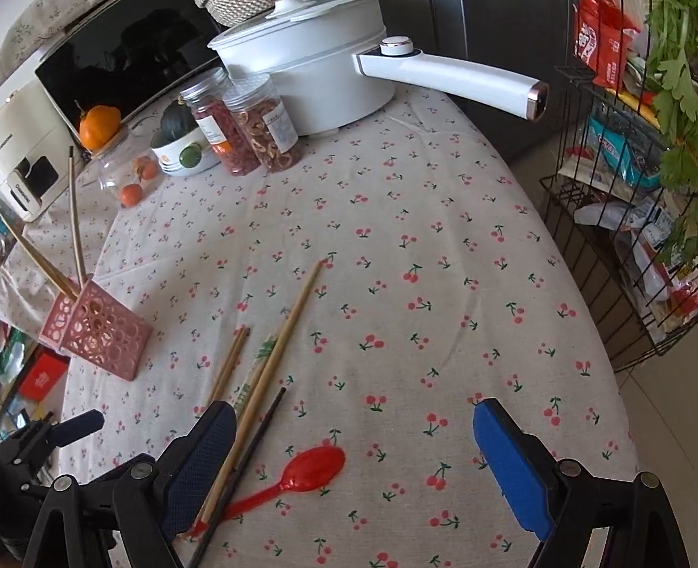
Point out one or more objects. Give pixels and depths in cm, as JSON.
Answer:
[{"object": "red plastic spoon", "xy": [302, 475], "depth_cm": 18.3}, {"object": "white pot", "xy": [312, 70], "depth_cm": 30.5}]

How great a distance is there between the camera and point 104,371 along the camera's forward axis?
0.287m

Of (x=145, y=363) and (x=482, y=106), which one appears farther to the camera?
(x=482, y=106)

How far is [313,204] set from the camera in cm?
32.8

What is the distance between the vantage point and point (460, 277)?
0.240m

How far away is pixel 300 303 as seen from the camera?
10.30 inches

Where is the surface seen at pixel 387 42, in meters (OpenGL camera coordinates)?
(0.038, 0.259, -0.267)

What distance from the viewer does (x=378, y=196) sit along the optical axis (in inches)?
12.26

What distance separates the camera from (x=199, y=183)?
0.422m

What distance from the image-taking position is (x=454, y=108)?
0.374 meters

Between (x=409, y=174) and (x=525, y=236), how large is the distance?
5.41 inches

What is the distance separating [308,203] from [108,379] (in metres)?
0.306

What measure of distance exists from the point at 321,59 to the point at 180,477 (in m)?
0.382

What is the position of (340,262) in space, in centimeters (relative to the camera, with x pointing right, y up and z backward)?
(-0.7, 1.9, -27.9)

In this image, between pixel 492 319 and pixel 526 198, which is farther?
pixel 526 198

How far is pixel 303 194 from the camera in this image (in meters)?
0.342

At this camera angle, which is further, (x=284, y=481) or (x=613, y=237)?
(x=613, y=237)

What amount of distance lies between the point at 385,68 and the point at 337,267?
22.8 centimetres
